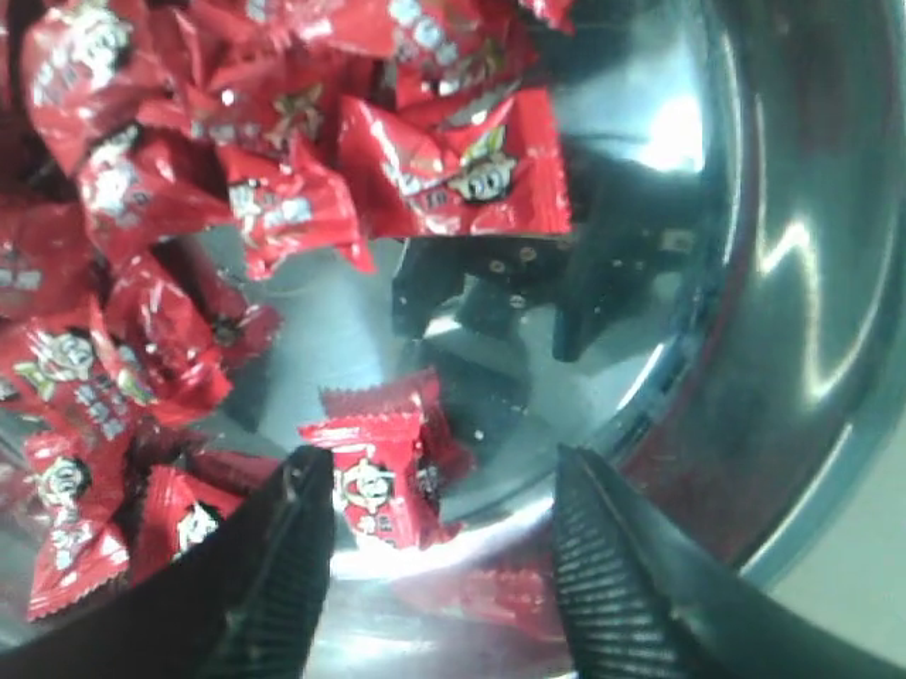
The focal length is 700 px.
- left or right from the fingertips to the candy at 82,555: left
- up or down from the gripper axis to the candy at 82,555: down
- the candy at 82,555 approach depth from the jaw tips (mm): 33
